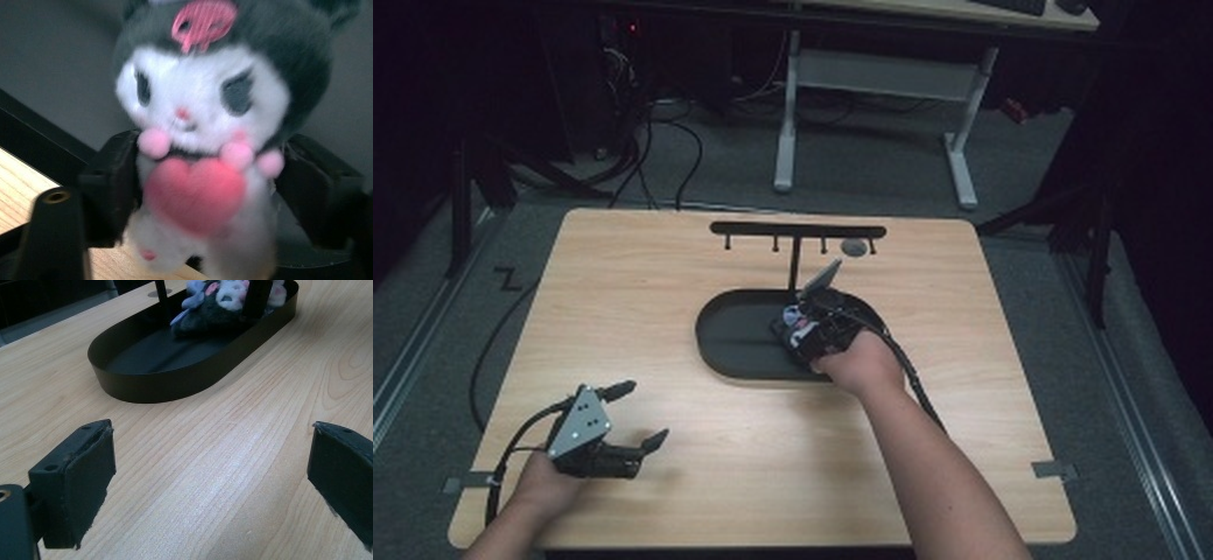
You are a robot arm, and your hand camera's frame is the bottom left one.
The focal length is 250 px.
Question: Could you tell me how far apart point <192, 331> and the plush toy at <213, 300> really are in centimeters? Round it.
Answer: The distance of point <192, 331> from the plush toy at <213, 300> is about 4 cm.

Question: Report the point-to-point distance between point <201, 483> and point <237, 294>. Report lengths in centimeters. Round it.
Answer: In the real scene, point <201, 483> and point <237, 294> are separated by 22 cm, point to point.

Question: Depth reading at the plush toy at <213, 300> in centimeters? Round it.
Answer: Measured from the camera, the plush toy at <213, 300> is 28 cm away.

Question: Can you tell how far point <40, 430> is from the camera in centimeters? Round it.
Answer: By my estimate, point <40, 430> is 22 cm from the camera.

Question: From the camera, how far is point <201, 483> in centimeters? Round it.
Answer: Along the camera's viewing axis, point <201, 483> is 16 cm out.

